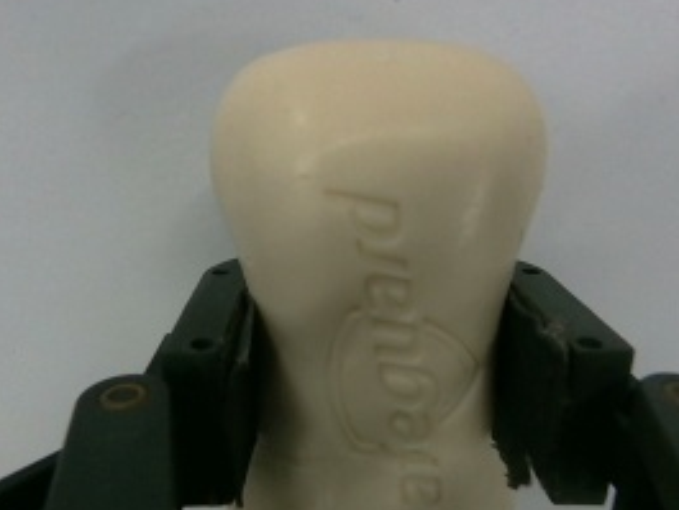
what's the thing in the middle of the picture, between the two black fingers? looks like a bar of soap
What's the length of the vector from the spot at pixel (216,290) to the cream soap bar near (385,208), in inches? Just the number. 1.2
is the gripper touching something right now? yes, it is
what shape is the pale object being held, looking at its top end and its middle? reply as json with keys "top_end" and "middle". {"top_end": "wide and rounded", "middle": "narrower"}
